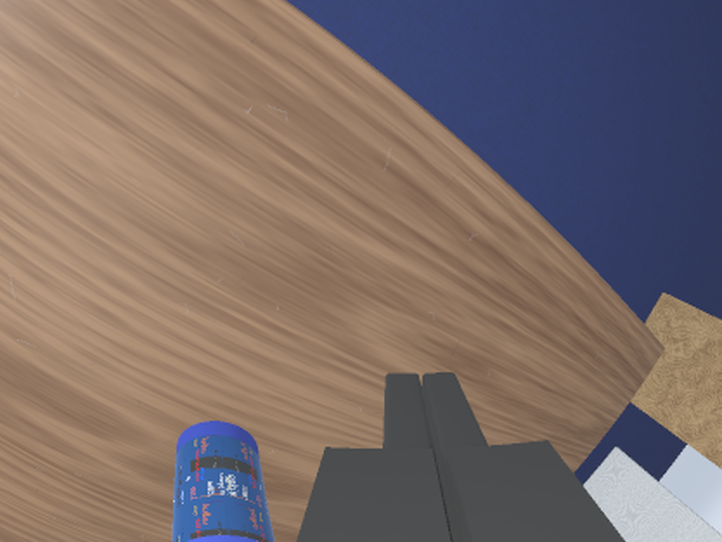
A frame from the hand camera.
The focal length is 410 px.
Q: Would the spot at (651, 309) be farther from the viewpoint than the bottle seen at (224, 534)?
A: Yes.
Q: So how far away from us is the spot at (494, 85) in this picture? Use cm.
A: About 116.0 cm.
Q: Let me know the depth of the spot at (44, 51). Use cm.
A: Roughly 15.9 cm.
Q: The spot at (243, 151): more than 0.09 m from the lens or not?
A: Yes.
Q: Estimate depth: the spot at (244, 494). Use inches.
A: I'd estimate 8.6 in.
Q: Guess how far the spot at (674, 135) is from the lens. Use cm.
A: The spot at (674, 135) sits about 148.8 cm away.
